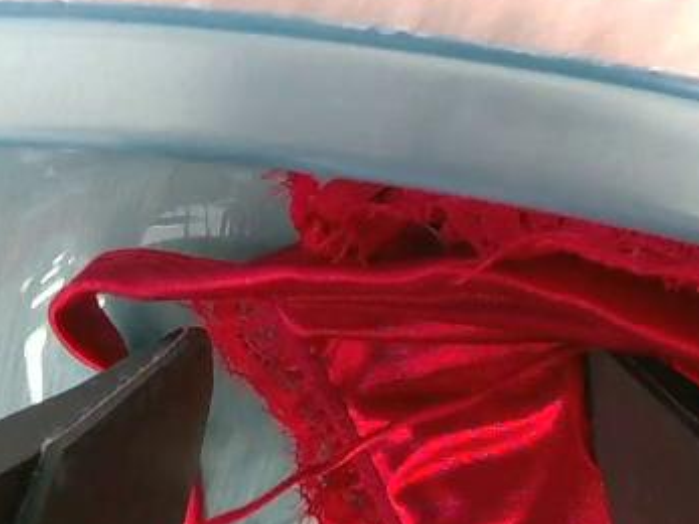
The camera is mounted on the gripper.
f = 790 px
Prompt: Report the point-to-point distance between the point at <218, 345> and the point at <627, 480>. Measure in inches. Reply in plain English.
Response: Roughly 3.1 inches.

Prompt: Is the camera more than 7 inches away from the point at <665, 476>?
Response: no

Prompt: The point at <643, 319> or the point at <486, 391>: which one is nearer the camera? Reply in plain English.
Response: The point at <643, 319> is the nearer one.

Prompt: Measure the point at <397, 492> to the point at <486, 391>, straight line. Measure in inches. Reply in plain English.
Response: About 1.0 inches.

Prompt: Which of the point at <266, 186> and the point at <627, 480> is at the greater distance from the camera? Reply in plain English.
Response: The point at <266, 186> is further away.

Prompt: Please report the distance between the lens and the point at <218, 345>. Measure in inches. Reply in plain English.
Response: Around 6.1 inches.

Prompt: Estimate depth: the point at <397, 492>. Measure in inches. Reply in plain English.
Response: Estimated at 5.8 inches.

